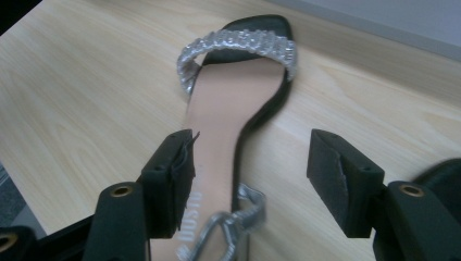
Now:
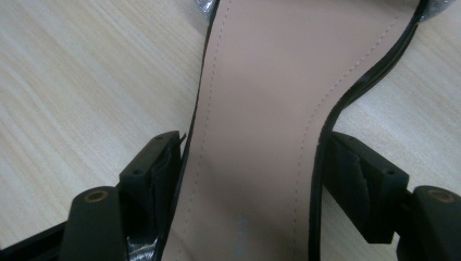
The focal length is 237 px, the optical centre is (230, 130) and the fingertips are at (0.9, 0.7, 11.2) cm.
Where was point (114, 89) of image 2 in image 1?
[142, 138]
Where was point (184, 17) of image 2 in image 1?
[179, 98]
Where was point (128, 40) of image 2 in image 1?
[151, 113]
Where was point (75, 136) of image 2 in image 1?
[118, 167]
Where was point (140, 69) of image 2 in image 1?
[157, 126]
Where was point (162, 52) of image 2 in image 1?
[169, 116]
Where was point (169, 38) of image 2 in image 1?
[172, 109]
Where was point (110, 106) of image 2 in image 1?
[139, 147]
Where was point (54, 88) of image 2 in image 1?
[109, 143]
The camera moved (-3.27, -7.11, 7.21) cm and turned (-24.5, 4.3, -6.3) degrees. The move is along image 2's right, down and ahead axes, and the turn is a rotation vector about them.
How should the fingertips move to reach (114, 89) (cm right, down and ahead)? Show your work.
Match in image 1: (142, 138)
Lens distortion: small
With the camera's turn undone = (142, 138) rotated by (24.5, -4.3, 6.3) degrees = (117, 17)
Disparity in y = 17 - 89 = -72 px
Pixels from centre = 17 - 130 = -113 px
Depth = (focal length · move down - pixels from centre · move ahead) / disparity = (237 · (-7.11) - (-113) · 7.21) / (-72) = (-1685.07 - (-814.73)) / (-72) = -870.34 / (-72) = 12.1 cm
Right of the camera = (x - centre x) · depth / focal length = (114 - 230) · 12.1 / 237 = -5.9 cm
Down from the camera = (y - centre y) · depth / focal length = (89 - 130) · 12.1 / 237 = -2.1 cm
Offset = (right, down, depth) - fingertips = (-5.9, -2.1, 12.1) - (0.9, 0.7, 11.2) = (-6.8, -2.8, 0.9) cm
Between the fingers? no
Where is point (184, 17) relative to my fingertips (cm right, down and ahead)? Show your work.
Match in image 1: (179, 98)
Lens distortion: small
With the camera's turn undone = (179, 98) rotated by (24.5, -4.3, 6.3) degrees = (160, -29)
Disparity in y = -29 - 17 = -46 px
Pixels from centre = -29 - 130 = -159 px
Depth = (focal length · move down - pixels from centre · move ahead) / disparity = (237 · (-7.11) - (-159) · 7.21) / (-46) = (-1685.07 - (-1146.39)) / (-46) = -538.68 / (-46) = 11.7 cm
Right of the camera = (x - centre x) · depth / focal length = (184 - 230) · 11.7 / 237 = -2.3 cm
Down from the camera = (y - centre y) · depth / focal length = (17 - 130) · 11.7 / 237 = -5.6 cm
Offset = (right, down, depth) - fingertips = (-2.3, -5.6, 11.7) - (0.9, 0.7, 11.2) = (-3.2, -6.3, 0.5) cm
Between the fingers? no
